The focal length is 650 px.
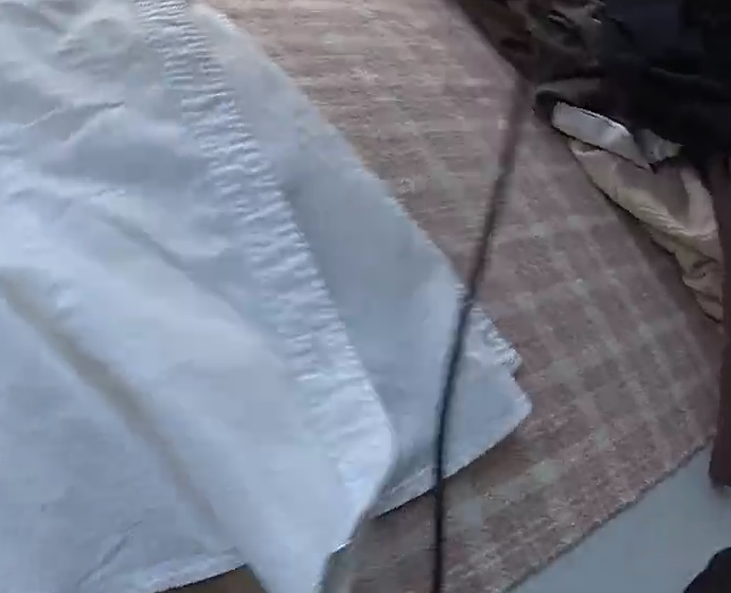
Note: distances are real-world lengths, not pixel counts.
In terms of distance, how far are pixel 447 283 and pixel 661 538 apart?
175mm

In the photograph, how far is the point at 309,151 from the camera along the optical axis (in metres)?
0.331

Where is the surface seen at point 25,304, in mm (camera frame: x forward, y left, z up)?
(213, 120, 1)

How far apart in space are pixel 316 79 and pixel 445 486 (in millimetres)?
238

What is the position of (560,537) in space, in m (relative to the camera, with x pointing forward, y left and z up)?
(0.277, -0.094, -0.103)

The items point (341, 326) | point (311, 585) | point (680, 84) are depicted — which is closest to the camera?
point (311, 585)

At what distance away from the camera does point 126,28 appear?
304 mm

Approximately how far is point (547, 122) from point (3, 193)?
1.165 ft

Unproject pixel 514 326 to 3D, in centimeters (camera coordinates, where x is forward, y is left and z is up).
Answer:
(32.9, -7.6, -1.2)

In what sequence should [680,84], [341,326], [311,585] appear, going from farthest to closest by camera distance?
[680,84], [341,326], [311,585]

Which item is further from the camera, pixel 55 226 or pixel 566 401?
pixel 566 401

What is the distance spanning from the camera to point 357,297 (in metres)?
0.293

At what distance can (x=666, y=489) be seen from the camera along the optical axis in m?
0.328

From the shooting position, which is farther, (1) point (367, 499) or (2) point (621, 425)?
(2) point (621, 425)

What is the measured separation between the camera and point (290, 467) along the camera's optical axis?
215 mm

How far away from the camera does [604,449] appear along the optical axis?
317 millimetres

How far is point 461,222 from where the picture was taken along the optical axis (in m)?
0.352

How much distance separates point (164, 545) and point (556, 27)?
0.420 meters

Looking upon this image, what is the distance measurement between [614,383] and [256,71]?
25.8 centimetres

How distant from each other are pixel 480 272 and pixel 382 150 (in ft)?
0.276

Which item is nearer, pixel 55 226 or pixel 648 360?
pixel 55 226

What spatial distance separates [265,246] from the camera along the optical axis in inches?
10.50

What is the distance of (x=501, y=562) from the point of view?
0.840 feet
